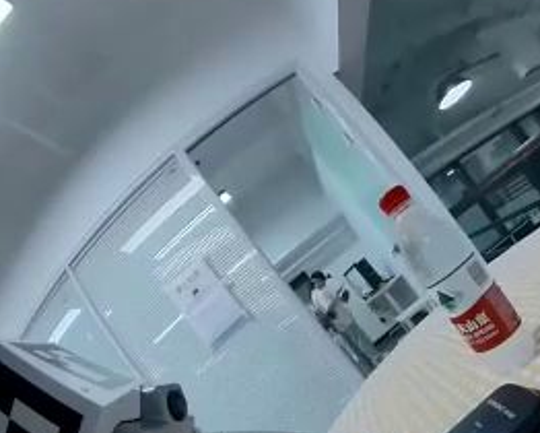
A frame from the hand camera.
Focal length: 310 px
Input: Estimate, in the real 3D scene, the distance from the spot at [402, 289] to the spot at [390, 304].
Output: ~0.36 m
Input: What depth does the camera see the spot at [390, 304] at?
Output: ~3.83 m
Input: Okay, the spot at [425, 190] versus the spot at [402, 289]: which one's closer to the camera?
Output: the spot at [425, 190]
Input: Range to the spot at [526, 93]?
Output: ~4.35 m
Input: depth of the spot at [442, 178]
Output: ~4.76 m
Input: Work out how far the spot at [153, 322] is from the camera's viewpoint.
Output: ~1.98 m
